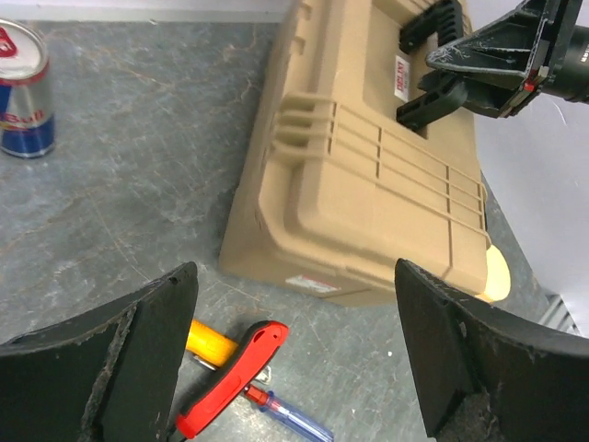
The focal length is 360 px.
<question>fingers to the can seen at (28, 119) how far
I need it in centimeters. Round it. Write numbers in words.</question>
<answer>twenty-nine centimetres</answer>
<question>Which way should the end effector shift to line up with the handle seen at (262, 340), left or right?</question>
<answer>left</answer>
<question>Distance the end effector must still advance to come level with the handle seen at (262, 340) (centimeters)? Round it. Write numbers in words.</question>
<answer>seven centimetres</answer>
